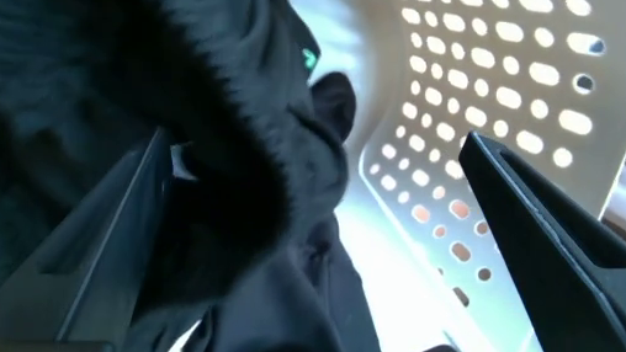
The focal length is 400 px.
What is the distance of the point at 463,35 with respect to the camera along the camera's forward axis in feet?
1.395

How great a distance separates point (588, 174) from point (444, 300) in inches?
6.91

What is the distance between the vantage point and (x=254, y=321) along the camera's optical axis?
0.878 ft

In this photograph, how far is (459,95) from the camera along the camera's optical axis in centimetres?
45.8

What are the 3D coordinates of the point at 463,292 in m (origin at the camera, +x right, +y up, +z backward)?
(0.151, -0.117, -0.416)

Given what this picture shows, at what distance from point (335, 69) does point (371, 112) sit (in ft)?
0.253

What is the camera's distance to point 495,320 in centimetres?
38.8

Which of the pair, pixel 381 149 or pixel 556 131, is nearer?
pixel 556 131

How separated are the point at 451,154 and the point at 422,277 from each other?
0.142m

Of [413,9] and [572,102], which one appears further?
[413,9]

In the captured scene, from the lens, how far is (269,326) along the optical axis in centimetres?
27.0

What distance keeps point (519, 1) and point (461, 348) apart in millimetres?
314

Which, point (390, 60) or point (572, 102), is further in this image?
point (390, 60)

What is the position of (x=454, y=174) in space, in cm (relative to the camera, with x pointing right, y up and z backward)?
(15.8, 0.3, -46.2)

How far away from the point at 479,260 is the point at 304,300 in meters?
0.222

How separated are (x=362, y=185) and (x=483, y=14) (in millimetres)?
238

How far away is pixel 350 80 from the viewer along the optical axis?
0.510 m

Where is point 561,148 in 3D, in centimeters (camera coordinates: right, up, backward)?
(22.5, 2.6, -37.7)

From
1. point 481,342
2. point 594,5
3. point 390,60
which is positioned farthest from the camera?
point 390,60

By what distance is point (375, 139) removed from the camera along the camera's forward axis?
538 mm

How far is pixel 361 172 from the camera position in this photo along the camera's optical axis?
53.7 centimetres

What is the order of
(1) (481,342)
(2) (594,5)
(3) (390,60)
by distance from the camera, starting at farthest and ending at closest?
(3) (390,60)
(1) (481,342)
(2) (594,5)

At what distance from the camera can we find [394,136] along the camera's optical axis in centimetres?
52.4
